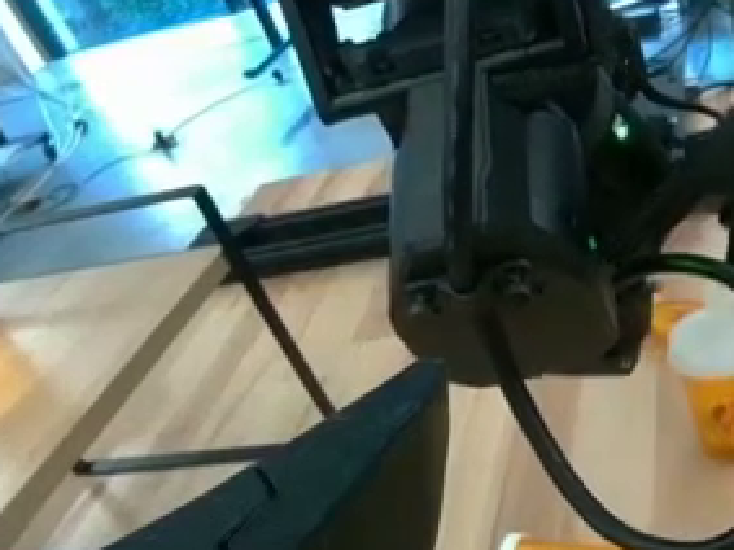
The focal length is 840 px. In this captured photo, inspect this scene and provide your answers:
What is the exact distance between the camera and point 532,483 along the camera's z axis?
0.430 meters

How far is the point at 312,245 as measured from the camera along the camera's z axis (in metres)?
0.730

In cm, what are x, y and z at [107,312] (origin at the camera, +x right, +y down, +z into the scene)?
(-11.9, 1.7, 43.3)

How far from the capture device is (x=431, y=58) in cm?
22.8

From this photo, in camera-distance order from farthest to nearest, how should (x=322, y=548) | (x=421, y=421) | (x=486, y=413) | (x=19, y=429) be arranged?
1. (x=486, y=413)
2. (x=19, y=429)
3. (x=421, y=421)
4. (x=322, y=548)

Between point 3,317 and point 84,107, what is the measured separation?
4526mm

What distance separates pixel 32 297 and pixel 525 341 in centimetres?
33.0

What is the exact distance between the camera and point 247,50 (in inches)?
179.68

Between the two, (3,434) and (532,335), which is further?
(3,434)

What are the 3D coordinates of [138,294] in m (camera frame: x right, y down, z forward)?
(-0.106, 0.009, 0.438)

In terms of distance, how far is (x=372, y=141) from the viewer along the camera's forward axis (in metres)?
3.079

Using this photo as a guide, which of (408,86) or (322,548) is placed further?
(408,86)

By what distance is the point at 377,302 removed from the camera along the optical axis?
0.641m

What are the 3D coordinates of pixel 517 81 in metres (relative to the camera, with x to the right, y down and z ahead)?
(0.041, -0.053, 0.224)

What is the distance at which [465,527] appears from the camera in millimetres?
426

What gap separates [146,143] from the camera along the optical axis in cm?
397.6

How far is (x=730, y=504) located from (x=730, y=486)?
11 millimetres

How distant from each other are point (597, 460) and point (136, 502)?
290 millimetres

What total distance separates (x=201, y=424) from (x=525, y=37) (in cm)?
43.8

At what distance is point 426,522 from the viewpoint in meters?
0.096

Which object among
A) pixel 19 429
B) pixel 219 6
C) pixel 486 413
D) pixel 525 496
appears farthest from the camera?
pixel 219 6

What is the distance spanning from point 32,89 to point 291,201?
4.579 meters

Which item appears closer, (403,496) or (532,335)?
(403,496)
